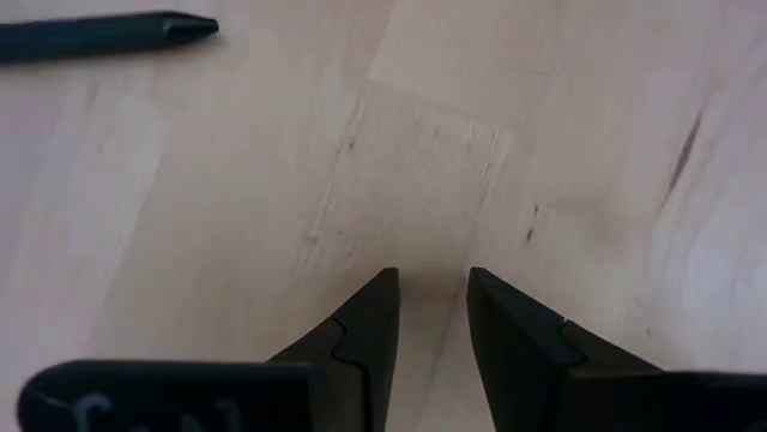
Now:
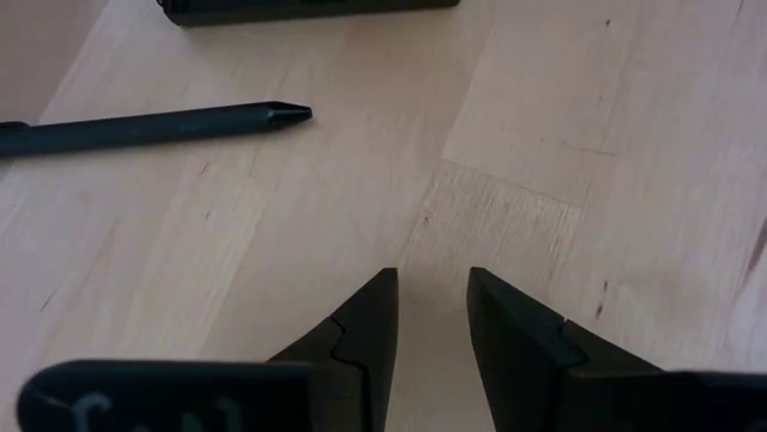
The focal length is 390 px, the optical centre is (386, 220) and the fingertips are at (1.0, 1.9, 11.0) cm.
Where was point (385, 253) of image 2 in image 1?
[307, 184]
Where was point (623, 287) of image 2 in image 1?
[553, 210]
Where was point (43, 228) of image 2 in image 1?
out of view
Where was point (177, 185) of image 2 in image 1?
[61, 112]
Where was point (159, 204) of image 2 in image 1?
[41, 134]
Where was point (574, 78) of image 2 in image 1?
out of view
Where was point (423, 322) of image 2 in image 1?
[350, 254]
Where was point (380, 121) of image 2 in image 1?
[298, 38]
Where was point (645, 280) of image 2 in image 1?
[573, 202]
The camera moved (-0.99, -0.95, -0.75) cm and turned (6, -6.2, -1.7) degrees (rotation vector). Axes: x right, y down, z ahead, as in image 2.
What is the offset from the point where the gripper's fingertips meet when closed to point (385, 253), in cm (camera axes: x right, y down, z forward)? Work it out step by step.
Same point in image 1: (307, 184)
Lens distortion: small
Corrected for the turn = (307, 184) rotated by (-6, 6.2, 1.7) degrees = (351, 224)
Disparity in x = 351 − 385 = -34 px
Pixels from centre = 351 − 386 = -35 px
Depth = (focal length × move right − pixels from centre × move ahead) ÷ disparity = (390 × (-0.99) − (-35) × (-0.75)) ÷ (-34) = (-386.1 − 26.25) ÷ (-34) = -412.35 ÷ (-34) = 12.1 cm
Right of the camera = (x − centre x) × depth ÷ focal length = (385 − 386) × 12.1 ÷ 390 = 0.0 cm
Down from the camera = (y − centre y) × depth ÷ focal length = (253 − 220) × 12.1 ÷ 390 = 1.0 cm
From the fingertips = (right, down, depth) − fingertips = (0.0, 1.0, 12.1) − (1.0, 1.9, 11.0) = (-1.0, -0.9, 1.1) cm
Between the fingers? maybe
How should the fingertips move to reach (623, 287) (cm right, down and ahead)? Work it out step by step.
Same point in image 1: (553, 210)
Lens distortion: small
Corrected for the turn = (553, 210) rotated by (-6, 6.2, 1.7) degrees = (606, 257)
Disparity in y = 257 − 287 = -30 px
Pixels from centre = 257 − 220 = 37 px
Depth = (focal length × move down − pixels from centre × move ahead) ÷ disparity = (390 × (-0.95) − 37 × (-0.75)) ÷ (-30) = (-370.5 − (-27.75)) ÷ (-30) = -342.75 ÷ (-30) = 11.4 cm
Right of the camera = (x − centre x) × depth ÷ focal length = (623 − 386) × 11.4 ÷ 390 = 6.9 cm
Down from the camera = (y − centre y) × depth ÷ focal length = (287 − 220) × 11.4 ÷ 390 = 2.0 cm
From the fingertips = (right, down, depth) − fingertips = (6.9, 2.0, 11.4) − (1.0, 1.9, 11.0) = (5.9, 0.1, 0.4) cm
Between the fingers? no
